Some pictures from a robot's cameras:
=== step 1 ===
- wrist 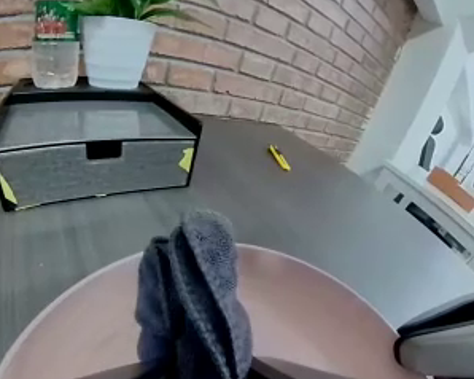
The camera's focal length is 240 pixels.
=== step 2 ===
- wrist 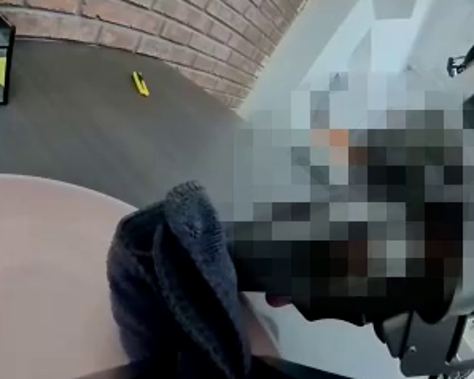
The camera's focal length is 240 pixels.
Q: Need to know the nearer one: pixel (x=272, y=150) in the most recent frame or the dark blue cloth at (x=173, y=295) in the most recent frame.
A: The dark blue cloth at (x=173, y=295) in the most recent frame, by the look of it.
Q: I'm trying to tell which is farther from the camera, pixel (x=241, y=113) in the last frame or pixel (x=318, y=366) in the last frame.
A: It's pixel (x=241, y=113) in the last frame.
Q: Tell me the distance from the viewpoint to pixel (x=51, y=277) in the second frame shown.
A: Roughly 4.0 inches from the viewpoint.
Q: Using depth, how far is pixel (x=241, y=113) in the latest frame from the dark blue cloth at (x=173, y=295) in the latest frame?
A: roughly 49.9 inches
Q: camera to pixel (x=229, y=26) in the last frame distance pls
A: 31.6 inches from the camera.
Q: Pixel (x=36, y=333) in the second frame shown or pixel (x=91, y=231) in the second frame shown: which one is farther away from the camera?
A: I'd go with pixel (x=91, y=231) in the second frame shown.
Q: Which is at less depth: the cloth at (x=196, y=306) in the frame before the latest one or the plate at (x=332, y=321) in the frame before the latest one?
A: The cloth, it seems.
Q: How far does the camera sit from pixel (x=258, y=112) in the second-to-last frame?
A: Roughly 28.0 inches from the viewpoint.
